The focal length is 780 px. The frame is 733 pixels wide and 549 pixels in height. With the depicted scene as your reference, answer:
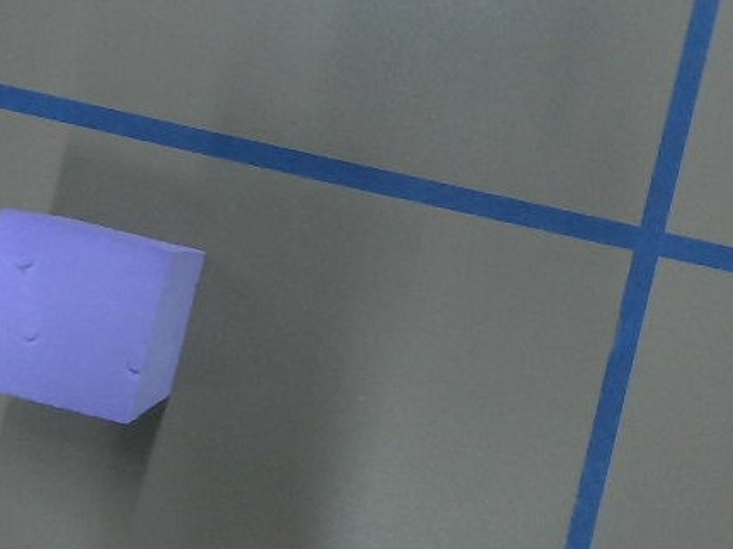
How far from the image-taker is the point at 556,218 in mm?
305

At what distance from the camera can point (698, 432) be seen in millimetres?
312

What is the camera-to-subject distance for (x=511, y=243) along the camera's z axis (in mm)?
306

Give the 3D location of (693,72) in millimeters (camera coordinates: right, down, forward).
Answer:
(125, -78, 304)

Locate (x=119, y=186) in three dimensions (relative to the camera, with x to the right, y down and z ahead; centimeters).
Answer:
(-9.6, -3.4, 29.9)

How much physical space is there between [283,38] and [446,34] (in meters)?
0.063

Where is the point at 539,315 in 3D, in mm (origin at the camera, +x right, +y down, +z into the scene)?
(67, 16, 308)

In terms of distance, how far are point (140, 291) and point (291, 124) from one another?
9.6cm

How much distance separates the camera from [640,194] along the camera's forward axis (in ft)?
1.004

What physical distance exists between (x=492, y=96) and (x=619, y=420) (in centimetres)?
13.5

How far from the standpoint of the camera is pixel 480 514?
31.1 cm

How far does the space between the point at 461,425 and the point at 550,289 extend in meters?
0.063

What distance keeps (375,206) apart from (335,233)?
0.060 feet

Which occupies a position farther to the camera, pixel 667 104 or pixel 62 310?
pixel 667 104

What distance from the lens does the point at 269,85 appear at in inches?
11.78

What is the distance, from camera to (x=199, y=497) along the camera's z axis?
0.307m

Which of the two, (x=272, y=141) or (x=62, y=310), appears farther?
(x=272, y=141)

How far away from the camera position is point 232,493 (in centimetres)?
30.8

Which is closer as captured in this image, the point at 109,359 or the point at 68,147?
the point at 109,359

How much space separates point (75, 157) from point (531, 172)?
17.7 cm

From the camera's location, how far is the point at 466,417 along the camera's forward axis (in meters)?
0.309
